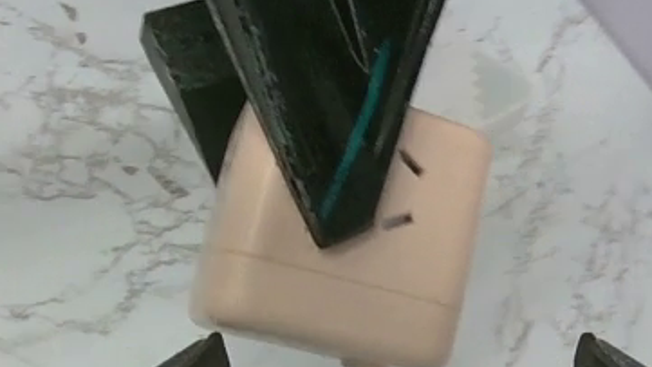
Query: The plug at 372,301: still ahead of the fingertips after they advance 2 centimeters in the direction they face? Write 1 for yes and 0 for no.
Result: 0
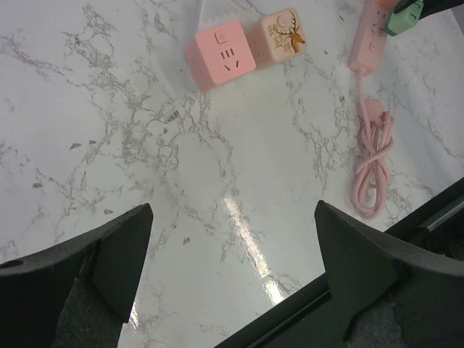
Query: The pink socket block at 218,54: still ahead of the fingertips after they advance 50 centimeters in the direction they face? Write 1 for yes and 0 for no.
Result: 0
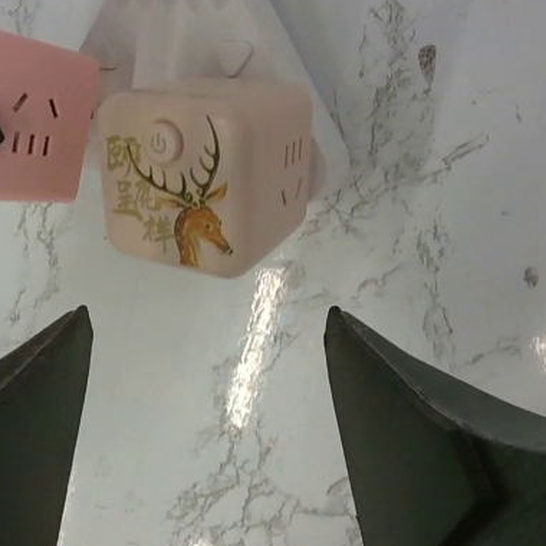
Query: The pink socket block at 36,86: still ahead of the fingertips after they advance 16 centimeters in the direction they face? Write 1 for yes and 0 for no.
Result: 0
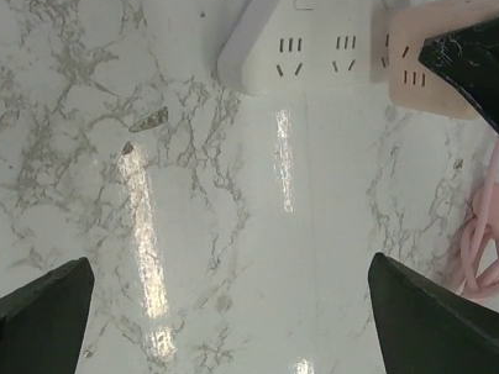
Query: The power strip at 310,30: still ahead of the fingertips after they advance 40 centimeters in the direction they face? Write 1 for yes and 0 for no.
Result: 0
